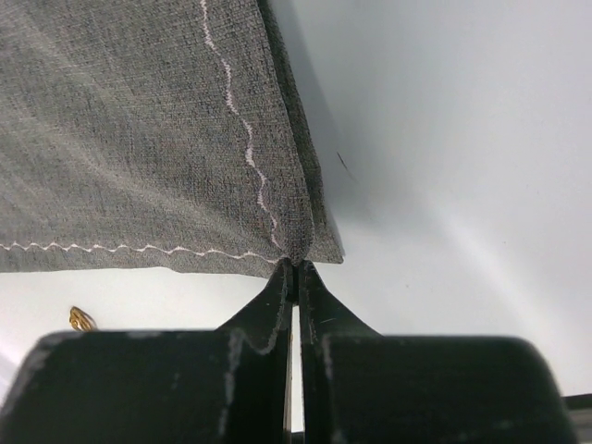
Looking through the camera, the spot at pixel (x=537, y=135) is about 13 cm away.
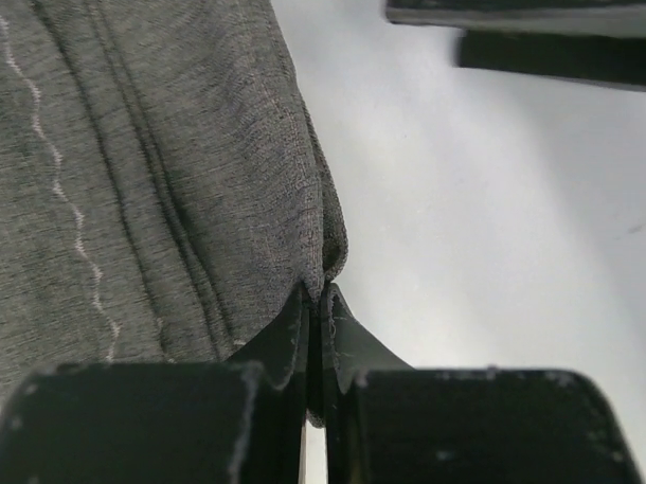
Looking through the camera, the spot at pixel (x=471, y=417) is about 3 cm away.
